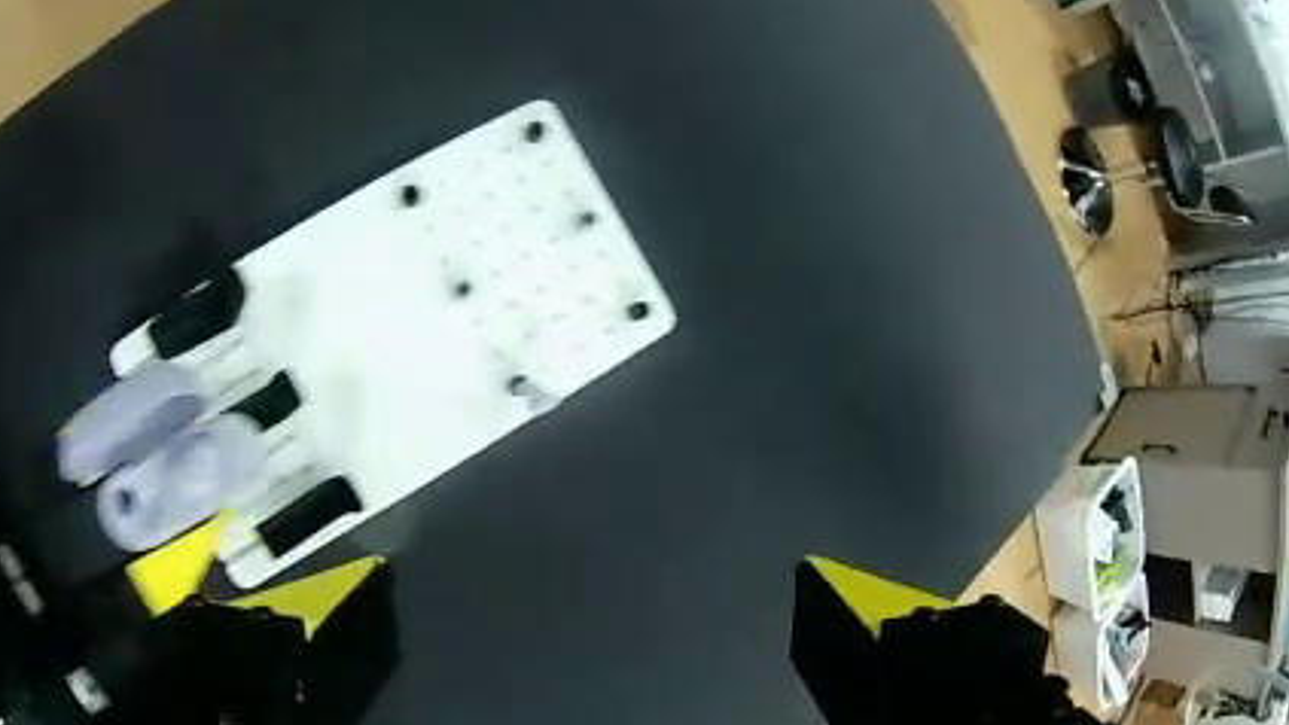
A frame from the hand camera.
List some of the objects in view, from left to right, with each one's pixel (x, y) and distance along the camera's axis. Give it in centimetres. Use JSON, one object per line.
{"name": "white perforated board", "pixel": [452, 300], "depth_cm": 34.2}
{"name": "white storage box", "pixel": [1089, 525], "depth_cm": 124.2}
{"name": "white storage box", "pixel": [1104, 656], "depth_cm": 120.2}

